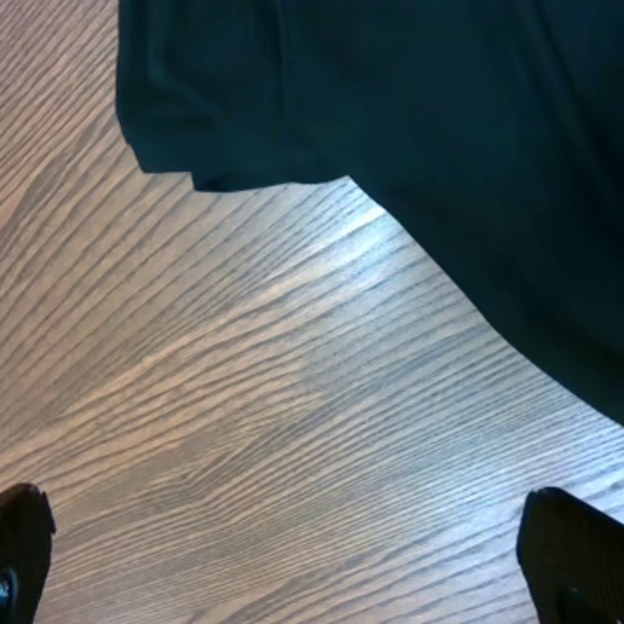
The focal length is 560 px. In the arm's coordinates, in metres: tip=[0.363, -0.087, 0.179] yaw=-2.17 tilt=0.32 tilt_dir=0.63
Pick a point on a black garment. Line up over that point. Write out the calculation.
Black garment: pixel (591, 141)
Where the gripper would land: (404, 262)
Error right in the picture ≈ 0.070 m
Error up in the picture ≈ 0.055 m
Picture right, in the arm's axes = (cos(yaw), sin(yaw)) = (cos(-2.17), sin(-2.17)) = (-0.564, -0.826)
Picture up, in the arm's axes = (-sin(yaw), cos(yaw)) = (0.826, -0.564)
Move = error right * picture right + error up * picture up = 0.070 * (-0.564, -0.826) + 0.055 * (0.826, -0.564) = (0.006, -0.089) m
New position = tip + move = (0.363, -0.087) + (0.006, -0.089) = (0.369, -0.176) m
Distance to move = sqrt(0.006^2 + (-0.089)^2) = 0.089 m
Lined up before the move (within 0.02 m)? 0.089 >= 0.02, so no
